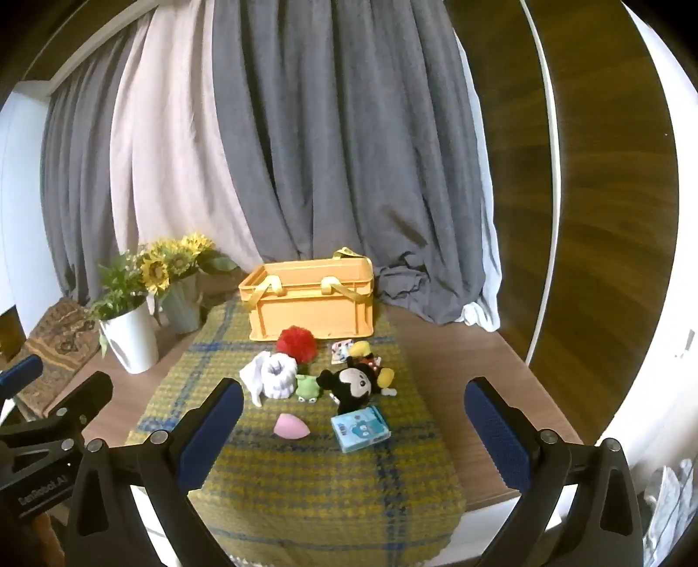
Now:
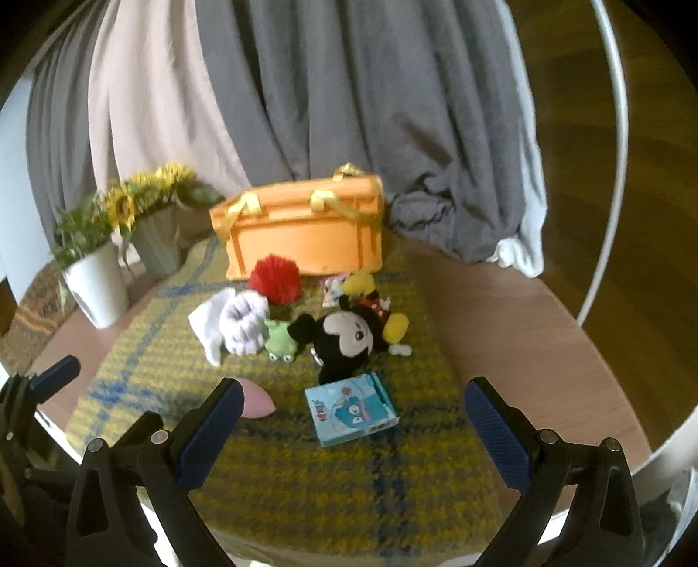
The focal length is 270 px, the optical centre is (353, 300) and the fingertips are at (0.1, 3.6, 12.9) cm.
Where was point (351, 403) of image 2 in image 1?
[361, 424]
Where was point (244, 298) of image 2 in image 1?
[277, 359]
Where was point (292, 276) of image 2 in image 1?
[310, 342]
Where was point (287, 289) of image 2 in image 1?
[306, 351]
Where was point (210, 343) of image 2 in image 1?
[255, 390]
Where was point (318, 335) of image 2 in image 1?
[335, 384]
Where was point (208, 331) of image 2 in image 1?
[254, 382]
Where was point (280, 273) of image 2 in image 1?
[302, 340]
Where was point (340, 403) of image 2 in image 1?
[354, 424]
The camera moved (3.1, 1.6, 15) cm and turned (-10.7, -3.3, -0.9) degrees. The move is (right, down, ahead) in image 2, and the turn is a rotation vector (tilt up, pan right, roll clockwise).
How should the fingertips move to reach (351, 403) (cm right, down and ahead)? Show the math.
Match in image 1: (361, 424)
Lens distortion: too large to triangulate
Depth ≈ 21.9 cm
Right of the camera ≈ -0.1 cm
Down from the camera ≈ 8.8 cm
From the fingertips = (right, down, depth) - fingertips = (-0.1, 8.8, 21.9) - (0.1, 3.6, 12.9) = (-0.2, 5.2, 9.0) cm
Between the fingers? no
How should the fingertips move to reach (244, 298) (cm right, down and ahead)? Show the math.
Match in image 1: (277, 359)
Lens distortion: small
With the camera's turn undone = (277, 359) rotated by (10.7, 3.3, 0.9) degrees = (295, 306)
Disparity in x = 295 - 244 = 51 px
Pixels from centre = 295 - 353 = -58 px
Depth = (focal length × move right - pixels from centre × move ahead) / disparity = (270 × 3.1 - (-58) × 15) / 51 = (837 - (-870)) / 51 = 1707 / 51 = 33.5 cm
Right of the camera ≈ -14.3 cm
Down from the camera ≈ -0.2 cm
From the fingertips = (right, down, depth) - fingertips = (-14.3, -0.2, 33.5) - (0.1, 3.6, 12.9) = (-14.4, -3.8, 20.6) cm
Between the fingers? no
